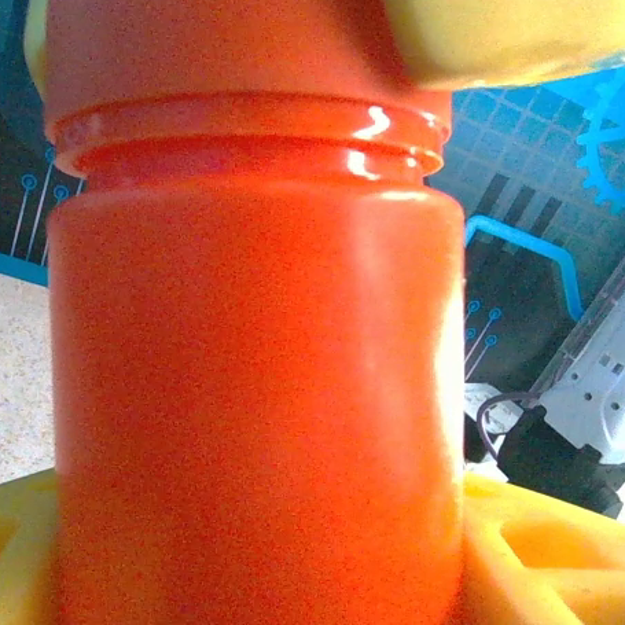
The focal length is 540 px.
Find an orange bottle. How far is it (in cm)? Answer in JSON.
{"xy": [256, 257], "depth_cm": 5.1}
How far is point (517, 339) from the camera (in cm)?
76.8
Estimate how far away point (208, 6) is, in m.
0.050
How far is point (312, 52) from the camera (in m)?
0.050
